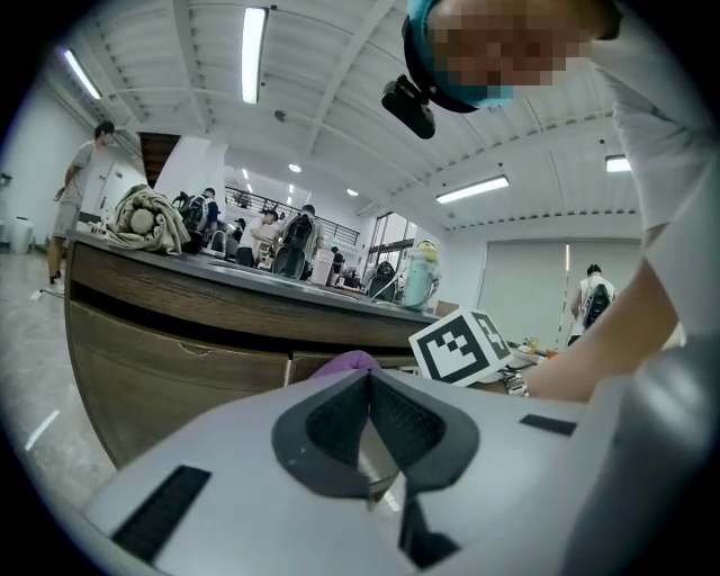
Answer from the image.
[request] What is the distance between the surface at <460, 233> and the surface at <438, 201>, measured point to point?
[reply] 4.2 feet
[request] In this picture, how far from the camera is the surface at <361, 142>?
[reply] 6.8 feet
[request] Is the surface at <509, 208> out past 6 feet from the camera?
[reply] Yes
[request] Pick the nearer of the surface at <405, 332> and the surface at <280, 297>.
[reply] The surface at <280, 297>
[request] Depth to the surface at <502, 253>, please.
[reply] 9.8 feet
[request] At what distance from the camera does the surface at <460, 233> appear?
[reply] 12.5 feet
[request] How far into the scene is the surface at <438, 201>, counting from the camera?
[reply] 10.0 feet
